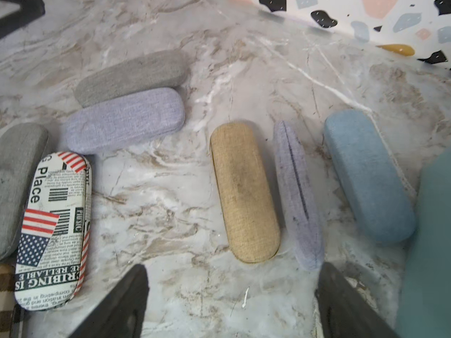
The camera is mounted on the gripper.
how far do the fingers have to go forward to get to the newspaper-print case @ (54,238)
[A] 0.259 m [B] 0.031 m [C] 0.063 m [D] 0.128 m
D
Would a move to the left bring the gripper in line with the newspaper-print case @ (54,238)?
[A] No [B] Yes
B
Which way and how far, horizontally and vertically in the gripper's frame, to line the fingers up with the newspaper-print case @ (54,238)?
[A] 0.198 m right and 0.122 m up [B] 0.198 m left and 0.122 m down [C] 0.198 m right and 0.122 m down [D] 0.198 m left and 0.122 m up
B
